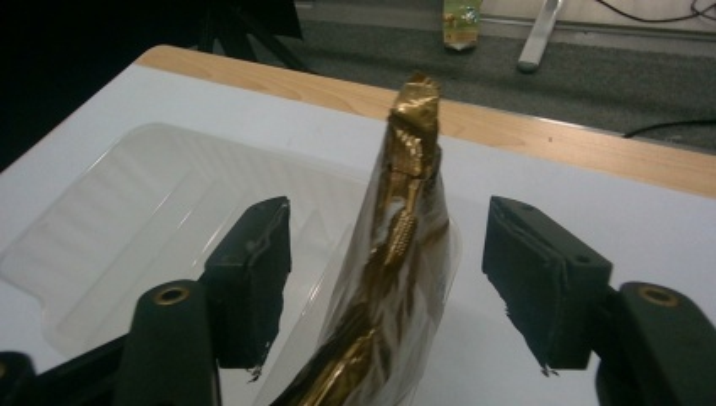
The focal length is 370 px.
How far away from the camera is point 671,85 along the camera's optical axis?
117.3 centimetres

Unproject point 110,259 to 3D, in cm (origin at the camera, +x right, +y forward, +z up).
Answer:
(-16.6, 24.5, -3.8)

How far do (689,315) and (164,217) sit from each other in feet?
0.890

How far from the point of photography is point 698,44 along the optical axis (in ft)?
4.106

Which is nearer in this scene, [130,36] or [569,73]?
[130,36]

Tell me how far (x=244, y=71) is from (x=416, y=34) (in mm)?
1276

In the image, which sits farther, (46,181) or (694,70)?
(694,70)

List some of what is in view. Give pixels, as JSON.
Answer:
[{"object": "clear wrapper", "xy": [397, 254]}]

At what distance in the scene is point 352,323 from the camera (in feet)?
0.222

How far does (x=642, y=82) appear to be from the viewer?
1.200 metres

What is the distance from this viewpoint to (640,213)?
25.6 cm

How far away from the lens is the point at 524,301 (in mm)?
84

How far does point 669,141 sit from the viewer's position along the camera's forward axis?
41.88 inches

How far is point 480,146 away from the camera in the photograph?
1.022 feet

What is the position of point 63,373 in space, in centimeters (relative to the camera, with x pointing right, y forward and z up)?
(-4.8, 6.0, -2.8)

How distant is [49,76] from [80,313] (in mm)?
818

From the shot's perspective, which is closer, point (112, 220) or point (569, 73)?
point (112, 220)

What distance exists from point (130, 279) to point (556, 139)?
353mm
